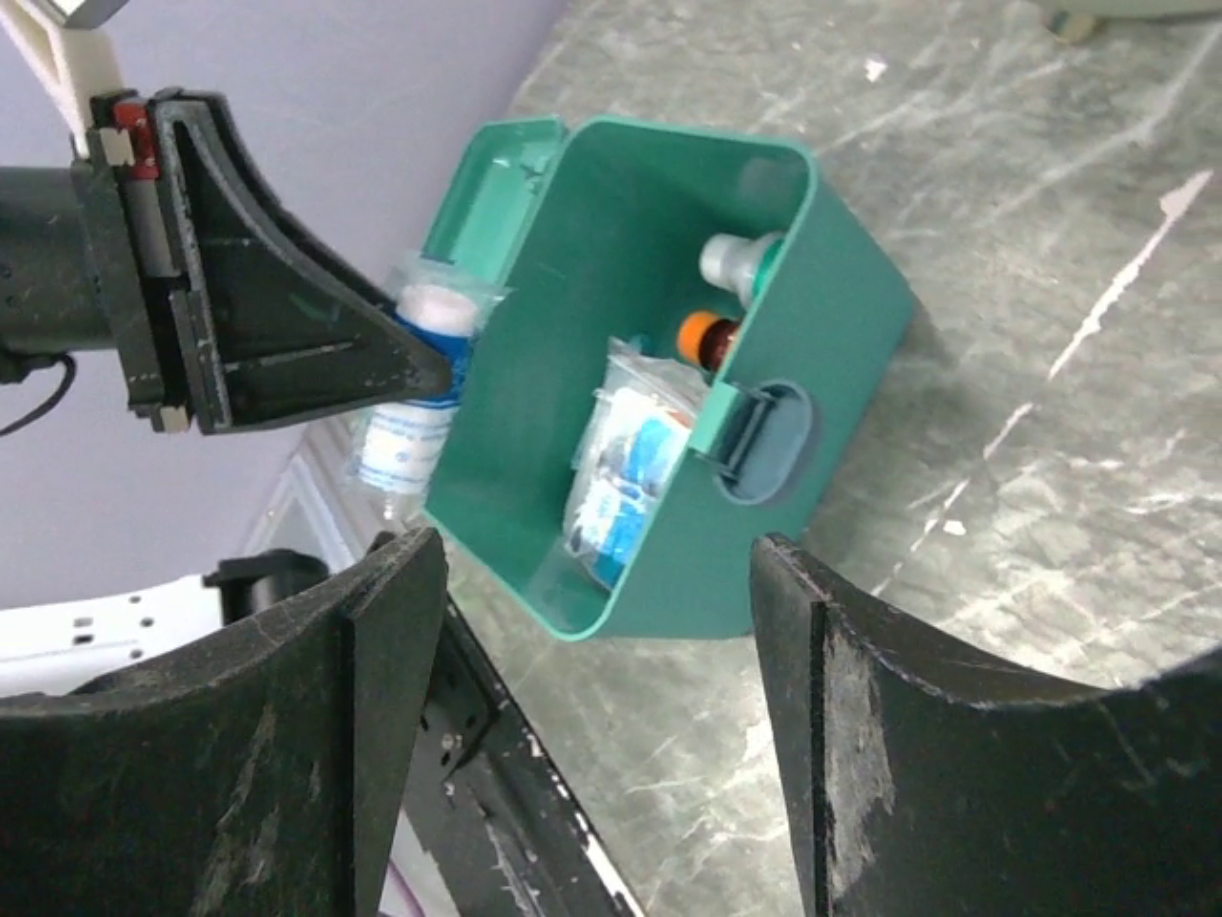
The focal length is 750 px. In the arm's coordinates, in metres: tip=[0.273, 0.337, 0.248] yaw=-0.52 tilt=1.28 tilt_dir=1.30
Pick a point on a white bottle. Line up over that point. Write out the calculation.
White bottle: at (405, 434)
Going straight down, the gripper lands at: (972, 621)
Gap right in the image ≈ -0.150 m
Gap up in the image ≈ 0.067 m
Image right, in the arm's axes = (cos(yaw), sin(yaw)) = (cos(-0.52), sin(-0.52)) = (0.868, -0.497)
Image up, in the arm's axes = (-sin(yaw), cos(yaw)) = (0.497, 0.868)
Move = gap right × image right + gap up × image up = -0.150 × (0.868, -0.497) + 0.067 × (0.497, 0.868) = (-0.097, 0.133) m
New position = tip + move = (0.273, 0.337) + (-0.097, 0.133) = (0.176, 0.470) m
Length of the move = √((-0.097)² + 0.133²) = 0.165 m
Lined up to begin with (within 0.02 m)? 0.165 ≥ 0.02, so no
